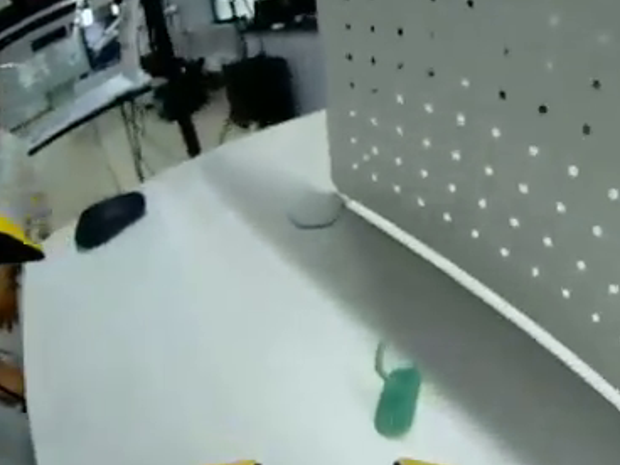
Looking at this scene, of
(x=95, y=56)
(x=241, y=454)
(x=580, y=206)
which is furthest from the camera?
(x=95, y=56)

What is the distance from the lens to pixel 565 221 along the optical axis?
16.8 cm

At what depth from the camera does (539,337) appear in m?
0.212

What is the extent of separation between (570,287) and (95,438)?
1.097 ft

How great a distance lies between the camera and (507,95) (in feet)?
0.553

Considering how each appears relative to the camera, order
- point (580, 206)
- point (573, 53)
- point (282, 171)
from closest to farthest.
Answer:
point (573, 53) → point (580, 206) → point (282, 171)

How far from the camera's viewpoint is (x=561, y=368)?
0.624ft

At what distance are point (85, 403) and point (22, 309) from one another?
187 mm

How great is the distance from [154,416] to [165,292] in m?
0.118

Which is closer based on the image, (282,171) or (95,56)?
(282,171)

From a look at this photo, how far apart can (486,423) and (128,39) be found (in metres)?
0.862

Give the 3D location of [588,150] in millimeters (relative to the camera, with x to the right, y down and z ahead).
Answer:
(140, -50, 140)

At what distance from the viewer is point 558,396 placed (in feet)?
0.575

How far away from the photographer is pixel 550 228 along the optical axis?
179 mm

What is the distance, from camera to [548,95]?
0.483 ft

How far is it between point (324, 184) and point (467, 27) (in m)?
0.251

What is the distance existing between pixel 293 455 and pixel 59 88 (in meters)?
5.709

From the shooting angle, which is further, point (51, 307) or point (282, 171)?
point (282, 171)

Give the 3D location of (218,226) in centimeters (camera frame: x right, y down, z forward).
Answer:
(-9.4, -0.8, 35.9)

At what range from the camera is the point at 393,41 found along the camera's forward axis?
218 mm

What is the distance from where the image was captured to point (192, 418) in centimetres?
19.8

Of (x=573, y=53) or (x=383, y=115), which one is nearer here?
(x=573, y=53)

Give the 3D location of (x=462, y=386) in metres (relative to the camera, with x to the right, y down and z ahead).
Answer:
(0.097, 0.094, 0.195)
